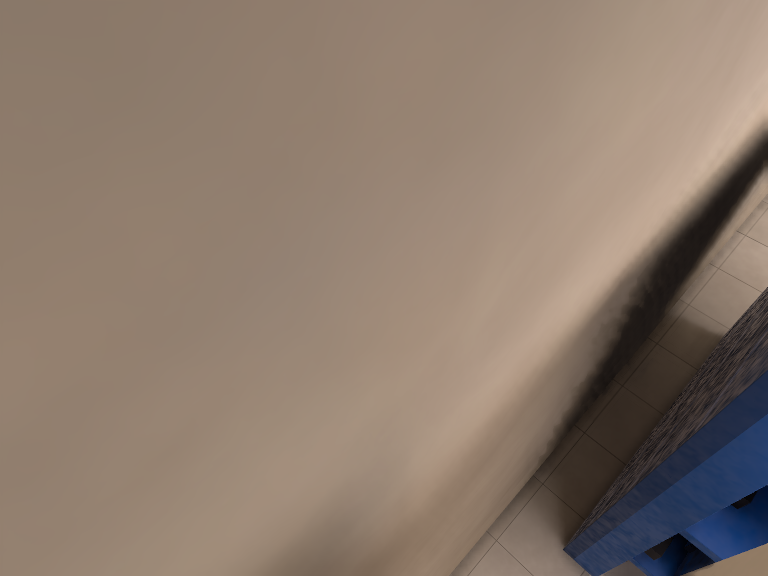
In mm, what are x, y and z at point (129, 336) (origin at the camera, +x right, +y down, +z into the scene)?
(-88, 17, 189)

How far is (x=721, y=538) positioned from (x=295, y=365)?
4.915 ft

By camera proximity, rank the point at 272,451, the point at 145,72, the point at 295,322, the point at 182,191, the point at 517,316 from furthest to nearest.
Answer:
the point at 517,316 > the point at 272,451 > the point at 295,322 > the point at 182,191 > the point at 145,72

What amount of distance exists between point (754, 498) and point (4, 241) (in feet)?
5.663

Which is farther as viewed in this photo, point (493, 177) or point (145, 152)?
point (493, 177)

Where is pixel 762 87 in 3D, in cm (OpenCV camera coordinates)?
(59.5, -31.5, 85.6)

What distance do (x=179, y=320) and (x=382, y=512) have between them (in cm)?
50.0

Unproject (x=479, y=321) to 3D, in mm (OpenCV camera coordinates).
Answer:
(84, 29, 477)

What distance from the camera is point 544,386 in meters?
1.004

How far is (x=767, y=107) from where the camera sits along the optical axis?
3.379 ft

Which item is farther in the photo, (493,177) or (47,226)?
(493,177)

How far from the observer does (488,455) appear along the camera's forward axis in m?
0.990

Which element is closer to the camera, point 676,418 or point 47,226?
point 47,226

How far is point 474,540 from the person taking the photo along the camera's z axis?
1976 millimetres

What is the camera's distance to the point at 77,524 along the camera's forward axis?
8.97 inches

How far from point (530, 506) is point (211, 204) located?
229.6 centimetres

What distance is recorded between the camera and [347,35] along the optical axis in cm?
18.2

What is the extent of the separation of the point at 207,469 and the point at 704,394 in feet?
4.922

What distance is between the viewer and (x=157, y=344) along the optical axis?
0.201 m

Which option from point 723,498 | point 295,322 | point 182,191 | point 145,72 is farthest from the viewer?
point 723,498

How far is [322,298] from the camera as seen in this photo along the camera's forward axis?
0.266 m

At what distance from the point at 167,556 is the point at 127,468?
104mm

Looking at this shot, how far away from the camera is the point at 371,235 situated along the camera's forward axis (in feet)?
0.871
